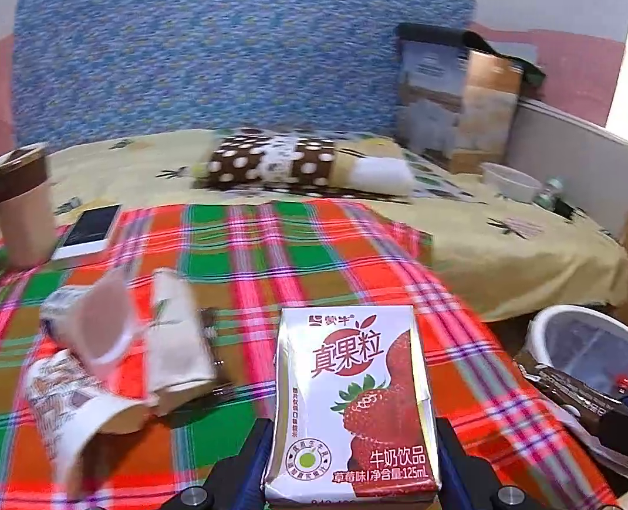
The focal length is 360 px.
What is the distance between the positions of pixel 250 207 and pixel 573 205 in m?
1.192

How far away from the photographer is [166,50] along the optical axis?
1.147 m

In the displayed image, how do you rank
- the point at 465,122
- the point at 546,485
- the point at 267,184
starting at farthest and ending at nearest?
the point at 465,122
the point at 267,184
the point at 546,485

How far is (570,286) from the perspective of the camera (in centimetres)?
79.0

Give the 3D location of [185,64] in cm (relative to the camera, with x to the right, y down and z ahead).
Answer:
(-50.3, -75.6, 120.2)

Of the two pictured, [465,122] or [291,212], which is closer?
[291,212]

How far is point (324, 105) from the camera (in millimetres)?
1448

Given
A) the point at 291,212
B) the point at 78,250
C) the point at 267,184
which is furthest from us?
the point at 267,184

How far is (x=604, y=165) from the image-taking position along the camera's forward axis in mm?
922

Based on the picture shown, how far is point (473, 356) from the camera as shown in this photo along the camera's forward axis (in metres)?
0.270

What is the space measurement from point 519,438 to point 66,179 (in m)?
1.186

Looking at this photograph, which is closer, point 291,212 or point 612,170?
point 291,212

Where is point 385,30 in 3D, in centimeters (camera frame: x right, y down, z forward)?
(26.4, -99.3, 133.1)

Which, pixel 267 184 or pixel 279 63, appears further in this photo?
pixel 279 63

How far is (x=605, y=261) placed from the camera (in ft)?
2.598

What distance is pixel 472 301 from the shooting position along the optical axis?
71.9cm

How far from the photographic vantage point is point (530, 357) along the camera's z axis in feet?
0.959

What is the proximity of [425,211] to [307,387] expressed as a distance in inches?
30.20

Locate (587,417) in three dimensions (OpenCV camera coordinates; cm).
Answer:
(12.9, 7.1, 12.2)

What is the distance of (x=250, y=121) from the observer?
1395mm

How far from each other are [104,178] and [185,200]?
0.346 metres

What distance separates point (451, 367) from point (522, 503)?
21.2 centimetres

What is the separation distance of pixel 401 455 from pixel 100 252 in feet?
1.249
